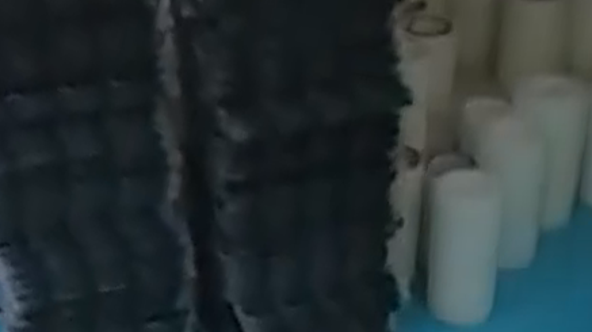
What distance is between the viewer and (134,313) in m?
1.665

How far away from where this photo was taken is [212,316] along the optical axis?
172.4 cm

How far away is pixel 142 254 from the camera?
1.626 m

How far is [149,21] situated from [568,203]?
4.713 feet

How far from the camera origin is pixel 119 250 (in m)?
1.630

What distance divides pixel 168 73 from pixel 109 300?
43.3 cm

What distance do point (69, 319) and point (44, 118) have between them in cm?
38.9

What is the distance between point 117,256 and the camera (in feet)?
5.363

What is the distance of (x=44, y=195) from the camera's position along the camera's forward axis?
155.9 cm

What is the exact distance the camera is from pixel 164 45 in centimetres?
141.9

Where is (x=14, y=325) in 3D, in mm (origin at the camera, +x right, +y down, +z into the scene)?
(-494, 282, 1659)

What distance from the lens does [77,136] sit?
1.474 meters

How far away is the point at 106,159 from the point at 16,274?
11.49 inches

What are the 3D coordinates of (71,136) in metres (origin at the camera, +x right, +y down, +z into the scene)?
(-0.350, -0.046, 1.479)

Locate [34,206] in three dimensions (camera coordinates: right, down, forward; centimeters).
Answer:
(-43.2, 6.8, 156.3)

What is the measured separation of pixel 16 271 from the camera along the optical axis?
1613mm

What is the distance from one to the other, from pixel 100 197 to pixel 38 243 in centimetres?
14.2
